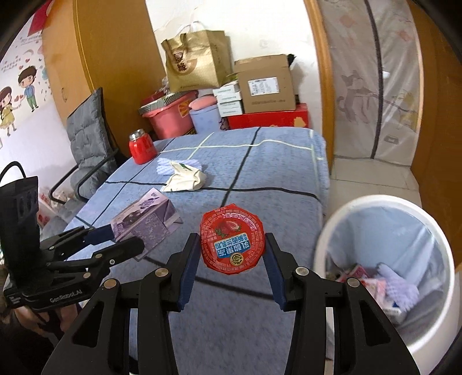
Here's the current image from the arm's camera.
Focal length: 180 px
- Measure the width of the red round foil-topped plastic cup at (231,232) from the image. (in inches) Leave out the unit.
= 1.7
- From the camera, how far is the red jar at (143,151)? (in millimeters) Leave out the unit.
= 506
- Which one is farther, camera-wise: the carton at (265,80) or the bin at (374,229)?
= carton
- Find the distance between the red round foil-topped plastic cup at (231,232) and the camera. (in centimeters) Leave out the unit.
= 11.7
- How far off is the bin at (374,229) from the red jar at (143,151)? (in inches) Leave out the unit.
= 24.5
